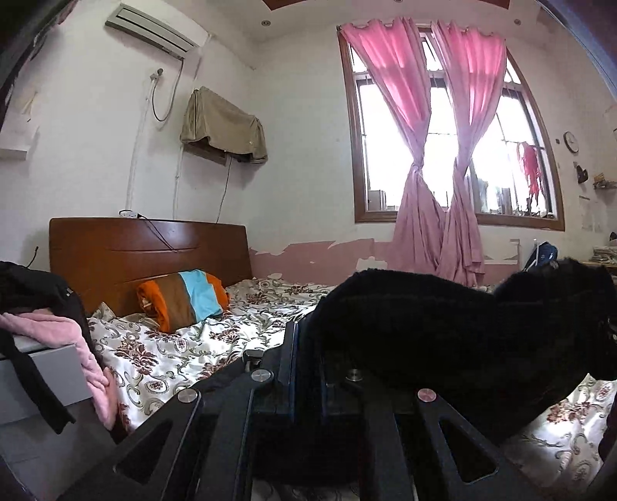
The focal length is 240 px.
bed in frame: YES.
depth reading for point (418, 203): 1.4 m.
